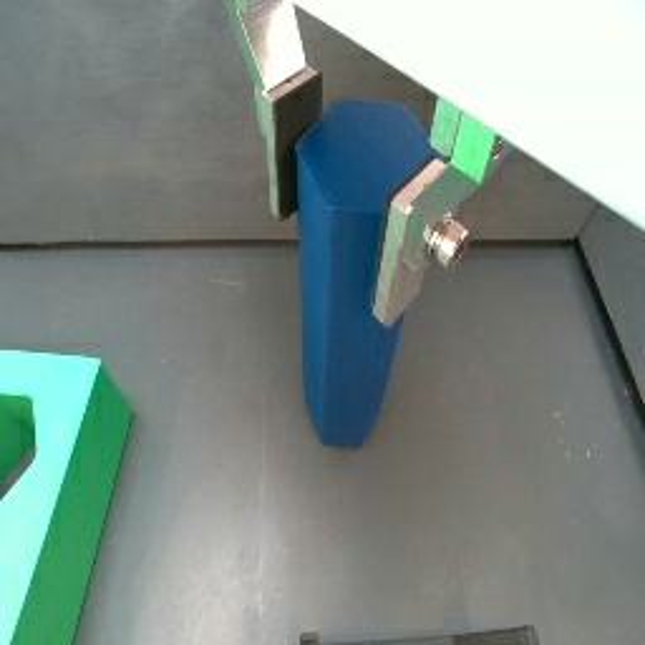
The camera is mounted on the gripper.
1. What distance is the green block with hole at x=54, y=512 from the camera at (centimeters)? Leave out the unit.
18.3
